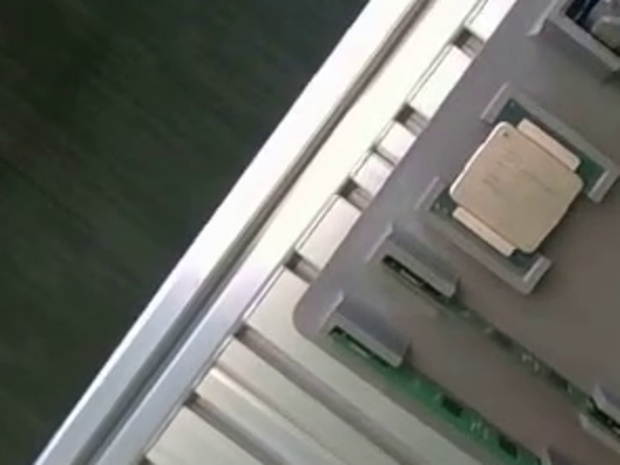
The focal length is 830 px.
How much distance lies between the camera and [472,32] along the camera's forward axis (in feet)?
1.14

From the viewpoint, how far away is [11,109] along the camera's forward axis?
50.95 inches

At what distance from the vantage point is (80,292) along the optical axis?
50.99 inches

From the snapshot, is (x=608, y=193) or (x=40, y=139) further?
(x=40, y=139)

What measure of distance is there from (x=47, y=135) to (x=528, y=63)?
41.84 inches

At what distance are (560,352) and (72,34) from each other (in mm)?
1081

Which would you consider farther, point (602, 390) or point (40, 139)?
point (40, 139)

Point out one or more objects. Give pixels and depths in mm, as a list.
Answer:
- ram (472, 417): 339 mm
- square silver processor (516, 181): 325 mm

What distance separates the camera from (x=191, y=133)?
1.24 meters

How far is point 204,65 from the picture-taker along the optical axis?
1233 mm

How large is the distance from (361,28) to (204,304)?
141mm

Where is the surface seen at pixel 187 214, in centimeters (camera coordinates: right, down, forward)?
(-17.3, -2.4, 125.4)

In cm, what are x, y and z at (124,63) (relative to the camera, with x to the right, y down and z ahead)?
(-25.8, -24.0, 125.6)

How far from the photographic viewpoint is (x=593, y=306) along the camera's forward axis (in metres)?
0.33

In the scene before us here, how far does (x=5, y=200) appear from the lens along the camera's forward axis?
4.289ft

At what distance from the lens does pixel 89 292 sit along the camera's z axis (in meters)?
1.29

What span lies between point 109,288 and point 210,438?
936 mm

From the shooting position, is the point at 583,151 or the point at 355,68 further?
the point at 355,68
